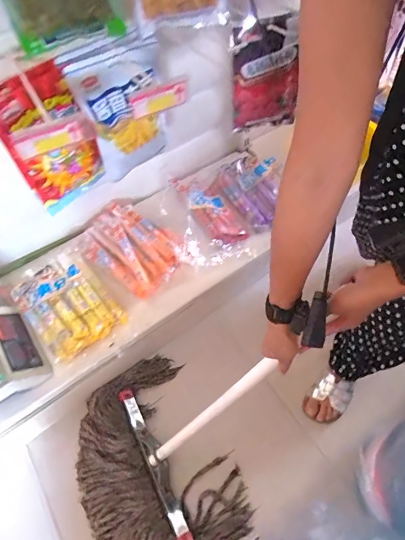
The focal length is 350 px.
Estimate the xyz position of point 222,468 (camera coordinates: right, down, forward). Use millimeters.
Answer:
(49, 483, 846)

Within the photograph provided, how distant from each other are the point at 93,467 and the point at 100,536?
141mm

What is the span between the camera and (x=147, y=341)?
3.228ft

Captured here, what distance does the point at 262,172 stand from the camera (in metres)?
1.097

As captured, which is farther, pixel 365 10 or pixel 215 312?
pixel 215 312

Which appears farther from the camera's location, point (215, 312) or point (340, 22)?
point (215, 312)

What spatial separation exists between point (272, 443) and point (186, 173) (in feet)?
2.908

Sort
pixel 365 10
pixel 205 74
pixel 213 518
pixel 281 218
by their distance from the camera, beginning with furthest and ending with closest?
pixel 205 74
pixel 213 518
pixel 281 218
pixel 365 10

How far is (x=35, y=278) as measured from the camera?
95.1 centimetres

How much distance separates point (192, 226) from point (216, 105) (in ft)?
1.474

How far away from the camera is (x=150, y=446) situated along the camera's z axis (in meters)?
0.868

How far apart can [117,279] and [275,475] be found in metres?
0.632

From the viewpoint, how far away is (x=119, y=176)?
2.776ft

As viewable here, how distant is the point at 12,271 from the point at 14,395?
376 mm

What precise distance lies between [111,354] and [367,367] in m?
0.633

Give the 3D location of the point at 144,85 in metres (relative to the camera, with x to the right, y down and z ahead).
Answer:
(-0.122, -0.386, 0.726)

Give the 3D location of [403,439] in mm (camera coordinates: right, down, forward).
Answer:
(342, 288, 590)

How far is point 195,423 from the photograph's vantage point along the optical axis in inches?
27.98

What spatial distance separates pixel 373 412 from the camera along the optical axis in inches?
34.74

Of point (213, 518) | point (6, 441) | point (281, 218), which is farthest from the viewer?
point (6, 441)

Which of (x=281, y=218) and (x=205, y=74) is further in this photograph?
(x=205, y=74)

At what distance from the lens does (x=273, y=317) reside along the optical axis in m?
0.474

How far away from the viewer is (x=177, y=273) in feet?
3.101
